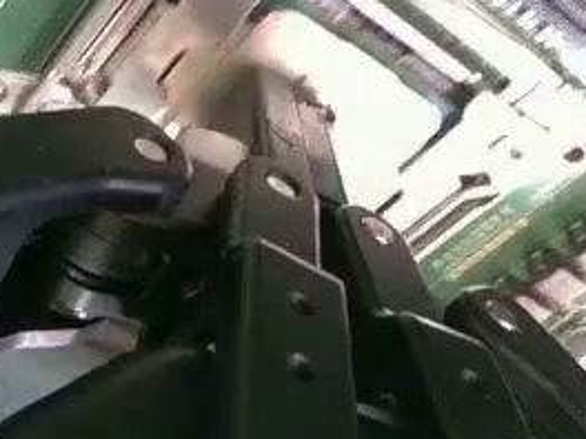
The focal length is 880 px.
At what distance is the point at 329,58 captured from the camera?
0.149 metres

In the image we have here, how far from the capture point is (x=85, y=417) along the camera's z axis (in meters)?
0.077

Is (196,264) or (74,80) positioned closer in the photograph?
(196,264)

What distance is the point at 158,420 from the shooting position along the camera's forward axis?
81 millimetres

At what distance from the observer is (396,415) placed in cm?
9.9

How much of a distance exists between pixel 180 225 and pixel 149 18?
44 millimetres

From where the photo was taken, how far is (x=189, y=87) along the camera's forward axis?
0.157 m

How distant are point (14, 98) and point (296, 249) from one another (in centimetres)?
7.4

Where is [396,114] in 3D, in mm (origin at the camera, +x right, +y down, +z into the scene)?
(18, -19, 157)

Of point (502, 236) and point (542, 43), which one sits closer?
point (542, 43)

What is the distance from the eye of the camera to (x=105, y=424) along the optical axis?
0.254 feet

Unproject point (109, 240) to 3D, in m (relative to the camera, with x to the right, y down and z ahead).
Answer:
(-0.024, 0.003, 0.112)

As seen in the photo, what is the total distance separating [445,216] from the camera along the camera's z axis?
17.7 cm

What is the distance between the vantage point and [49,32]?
15.2 cm

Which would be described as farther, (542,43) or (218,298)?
(542,43)

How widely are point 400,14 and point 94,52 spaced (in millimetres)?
52

